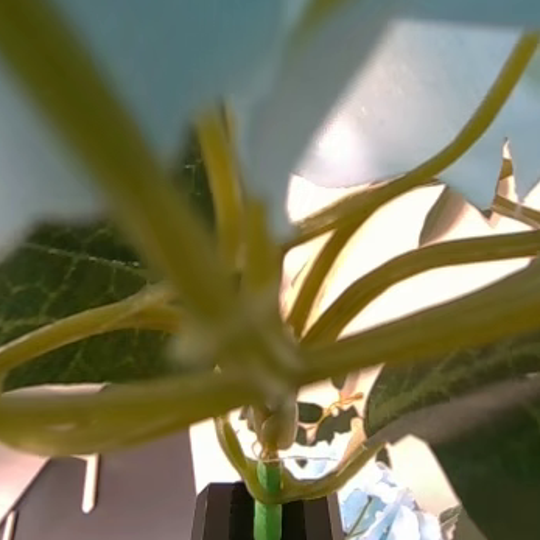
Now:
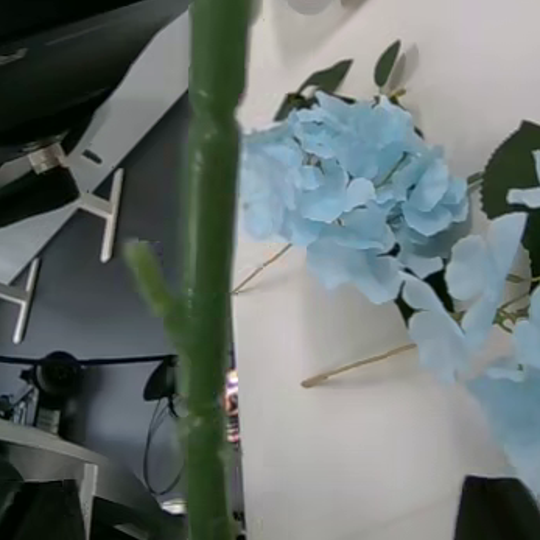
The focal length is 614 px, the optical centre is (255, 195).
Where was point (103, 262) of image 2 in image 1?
[85, 512]
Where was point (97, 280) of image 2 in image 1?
[79, 537]
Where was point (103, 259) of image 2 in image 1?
[85, 508]
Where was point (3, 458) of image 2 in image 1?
out of view
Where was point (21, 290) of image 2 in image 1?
out of view
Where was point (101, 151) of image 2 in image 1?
hidden
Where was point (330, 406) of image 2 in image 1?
out of view
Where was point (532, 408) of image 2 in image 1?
out of view
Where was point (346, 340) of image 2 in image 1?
out of view
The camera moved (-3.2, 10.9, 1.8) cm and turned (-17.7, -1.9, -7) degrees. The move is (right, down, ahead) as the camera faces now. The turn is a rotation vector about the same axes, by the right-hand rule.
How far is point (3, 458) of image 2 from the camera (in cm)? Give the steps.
In image 1: out of view, so can't triangulate
Estimated depth ≈ 47.8 cm
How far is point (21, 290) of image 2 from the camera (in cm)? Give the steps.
In image 1: out of view, so can't triangulate
Estimated depth ≈ 416.2 cm
